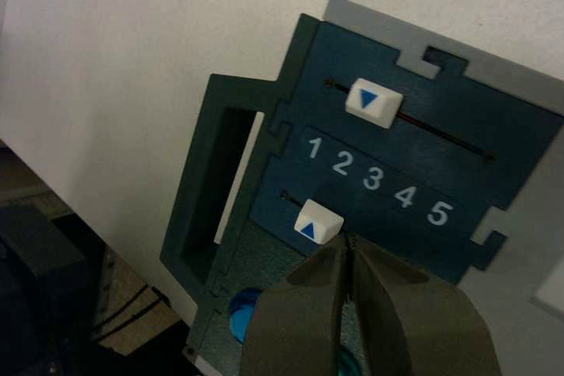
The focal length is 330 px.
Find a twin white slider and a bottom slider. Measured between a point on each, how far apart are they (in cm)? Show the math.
Twin white slider: at (374, 103), depth ~ 12.2 cm
Bottom slider: at (318, 222), depth ~ 14.0 cm
Offset in the image plane ~ 5.0 cm
Depth offset = 14.0 - 12.2 = 1.8 cm
Distance = sqrt(offset in the image plane**2 + depth offset**2) = sqrt(5.0**2 + 1.8**2) = 5.3 cm
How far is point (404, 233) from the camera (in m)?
0.140
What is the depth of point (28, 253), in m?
0.223
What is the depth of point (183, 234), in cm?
19.1
